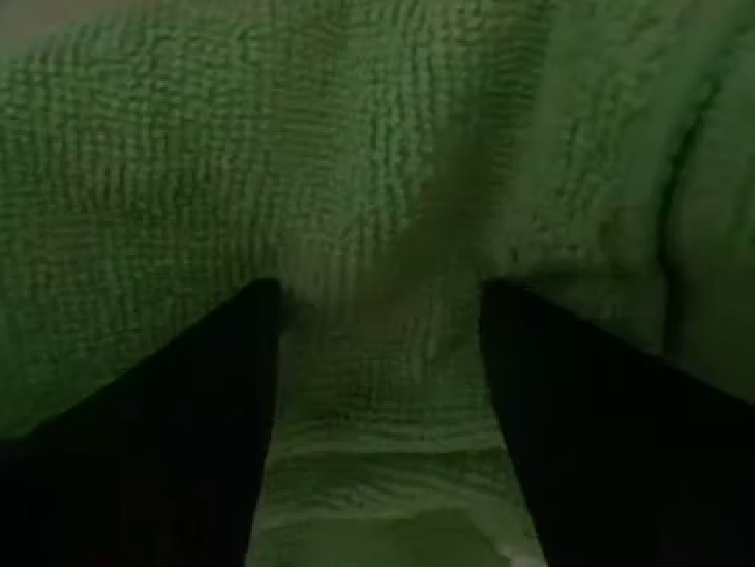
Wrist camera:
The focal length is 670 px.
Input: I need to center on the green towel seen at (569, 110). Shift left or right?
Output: Right
